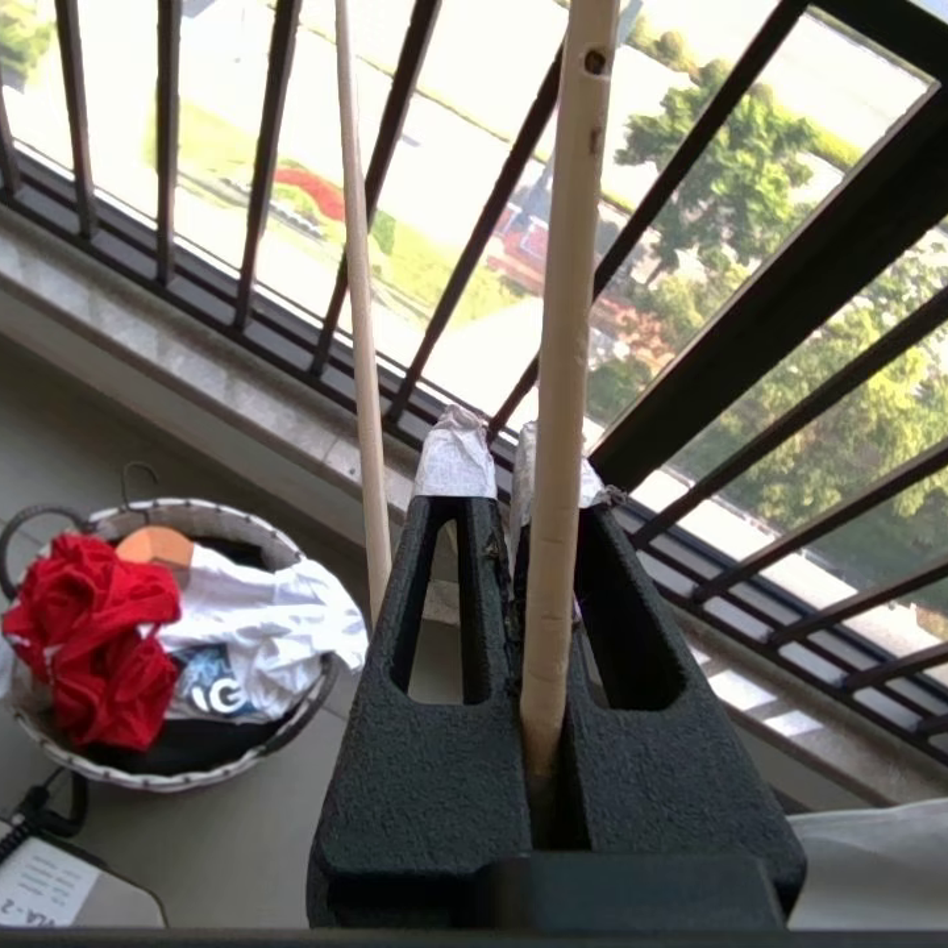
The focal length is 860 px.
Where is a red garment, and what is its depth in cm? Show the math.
Pixel: (90, 632)
Endpoints: (11, 609), (179, 676)
Apparent size = √((179 - 11)² + (676 - 609)²) = 181 px
Physical size ≈ 18.9 cm
Distance from the camera = focal length × physical size / apparent size = 860 × 18.9 / 181 = 89.8 cm
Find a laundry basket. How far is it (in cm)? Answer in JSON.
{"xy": [266, 532], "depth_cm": 108.8}
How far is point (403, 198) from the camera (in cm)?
92.4
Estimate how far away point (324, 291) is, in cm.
111.6
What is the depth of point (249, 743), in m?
0.987
